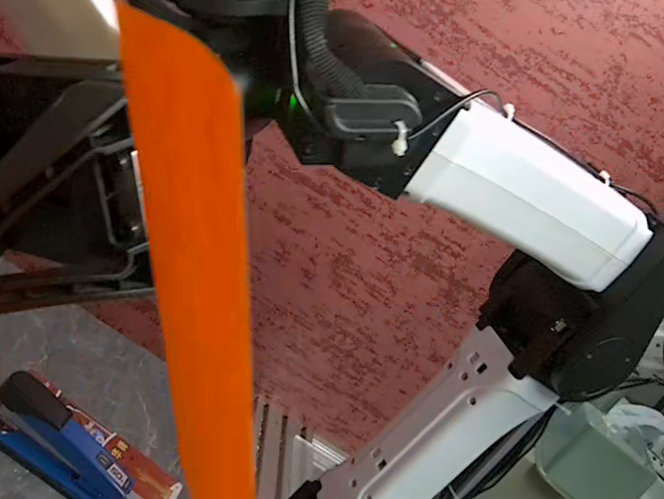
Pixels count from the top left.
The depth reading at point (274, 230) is 81.0 centimeters.
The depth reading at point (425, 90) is 34.1 centimeters.
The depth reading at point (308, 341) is 86.4 centimeters.
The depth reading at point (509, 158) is 37.5 centimeters.
